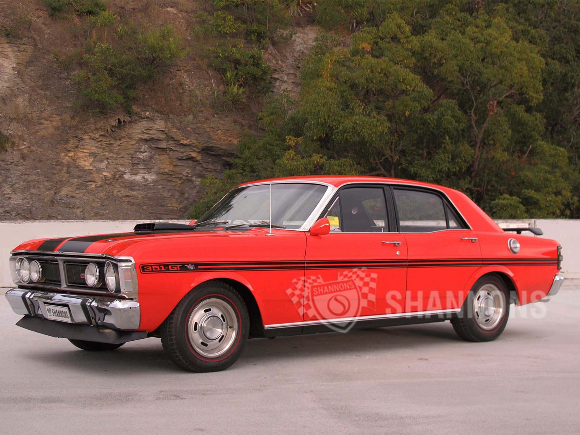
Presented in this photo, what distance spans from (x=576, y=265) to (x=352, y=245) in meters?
8.93

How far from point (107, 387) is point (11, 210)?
20153 mm

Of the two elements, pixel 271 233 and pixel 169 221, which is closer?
pixel 271 233

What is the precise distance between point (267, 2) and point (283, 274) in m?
25.5

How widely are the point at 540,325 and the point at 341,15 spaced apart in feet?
68.9

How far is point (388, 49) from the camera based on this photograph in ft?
69.5

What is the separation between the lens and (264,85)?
1119 inches

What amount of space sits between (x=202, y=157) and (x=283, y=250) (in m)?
21.1

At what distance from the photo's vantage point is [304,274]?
245 inches

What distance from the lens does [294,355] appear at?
6.88 m

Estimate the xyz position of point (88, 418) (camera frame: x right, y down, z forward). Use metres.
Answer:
(-1.30, 1.30, 4.50)

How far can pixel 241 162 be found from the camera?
1012 inches

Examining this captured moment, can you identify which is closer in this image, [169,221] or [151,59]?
[169,221]

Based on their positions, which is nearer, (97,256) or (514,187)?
(97,256)

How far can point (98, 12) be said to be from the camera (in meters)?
29.0

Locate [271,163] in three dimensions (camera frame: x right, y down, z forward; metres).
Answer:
(-0.63, -1.82, 23.34)

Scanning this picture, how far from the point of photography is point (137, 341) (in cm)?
762

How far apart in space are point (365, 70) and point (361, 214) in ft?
47.2

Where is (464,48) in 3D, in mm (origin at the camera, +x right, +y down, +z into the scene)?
(5322, -5155, 21399)

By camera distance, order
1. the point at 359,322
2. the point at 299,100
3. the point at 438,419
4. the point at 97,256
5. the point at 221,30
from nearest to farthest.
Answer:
the point at 438,419, the point at 97,256, the point at 359,322, the point at 299,100, the point at 221,30

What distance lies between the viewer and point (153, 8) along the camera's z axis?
30.3m

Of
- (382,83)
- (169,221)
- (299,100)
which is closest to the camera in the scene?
(169,221)

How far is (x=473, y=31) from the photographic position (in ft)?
71.2
